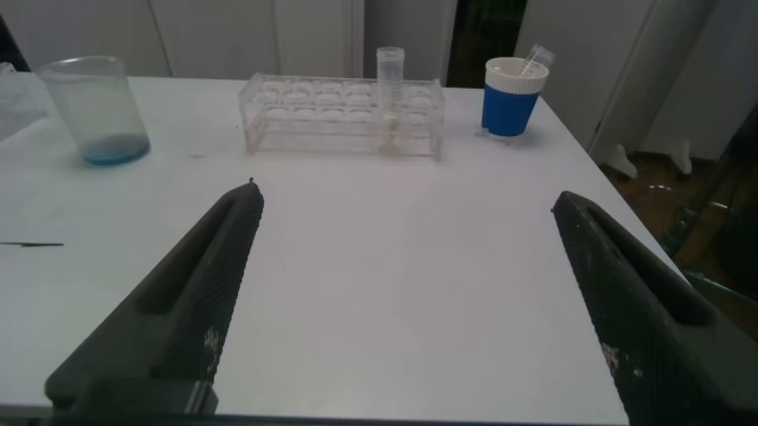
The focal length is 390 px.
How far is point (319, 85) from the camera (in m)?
0.491
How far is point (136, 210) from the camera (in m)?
0.389
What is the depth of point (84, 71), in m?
0.419
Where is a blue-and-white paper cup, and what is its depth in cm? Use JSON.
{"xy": [512, 90], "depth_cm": 47.0}
